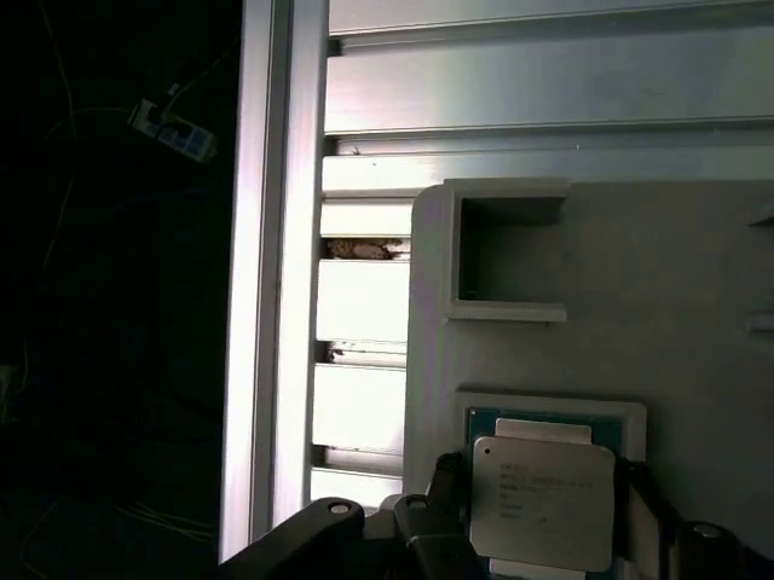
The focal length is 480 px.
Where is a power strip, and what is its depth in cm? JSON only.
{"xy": [197, 145], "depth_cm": 102.1}
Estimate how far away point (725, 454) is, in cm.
14.1
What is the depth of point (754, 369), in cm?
14.1
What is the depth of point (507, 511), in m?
0.146
